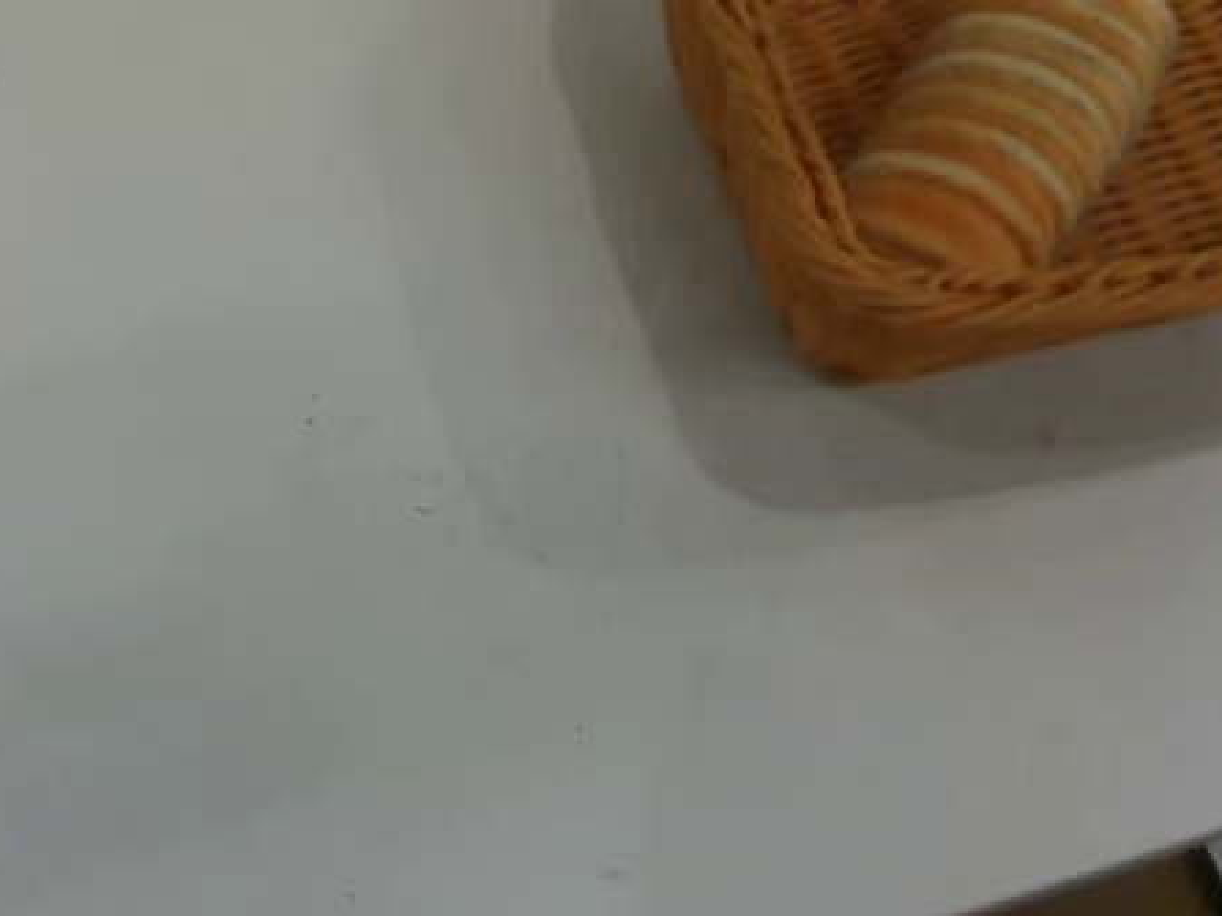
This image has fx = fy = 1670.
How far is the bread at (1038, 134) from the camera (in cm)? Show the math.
True size ~ 5.9 cm
Endpoints: (915, 62), (1108, 176)
Size in pixels = sqrt((1108 - 915)**2 + (176 - 62)**2) = 224 px
Depth = focal length * true size / size in pixels = 1670 * 5.9 / 224 = 44.0 cm
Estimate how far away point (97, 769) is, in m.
0.432
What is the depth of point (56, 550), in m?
0.453
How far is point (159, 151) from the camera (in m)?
0.500
